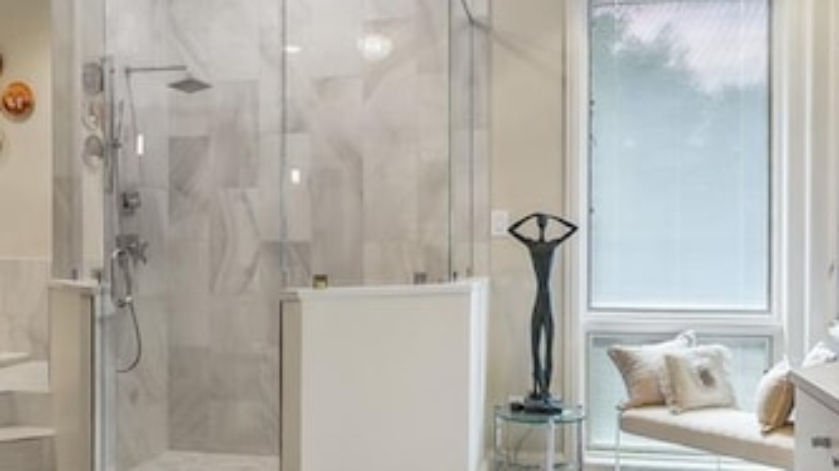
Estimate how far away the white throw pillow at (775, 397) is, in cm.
268.8
